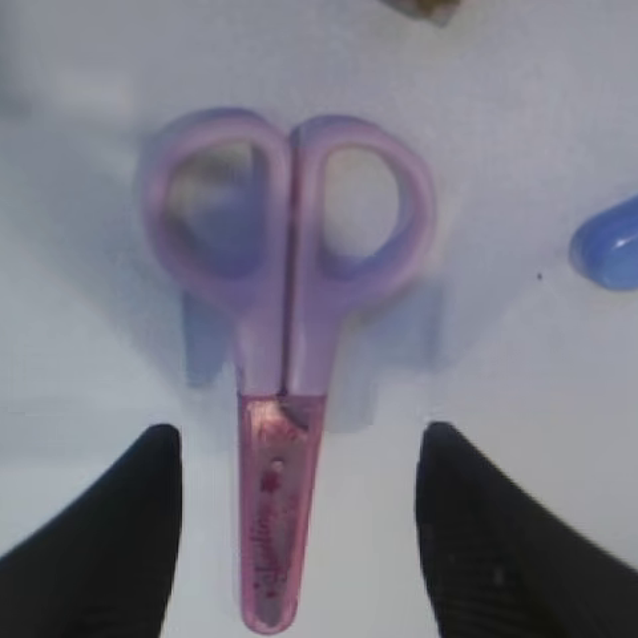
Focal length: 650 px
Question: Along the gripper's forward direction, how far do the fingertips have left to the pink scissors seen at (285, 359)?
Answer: Approx. 2.1 centimeters.

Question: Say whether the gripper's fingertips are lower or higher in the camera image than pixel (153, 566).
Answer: Higher.

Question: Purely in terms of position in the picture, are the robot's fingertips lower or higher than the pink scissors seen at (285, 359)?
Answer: Lower.

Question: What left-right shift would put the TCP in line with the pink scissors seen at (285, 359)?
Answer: Left by 0.3 centimeters.

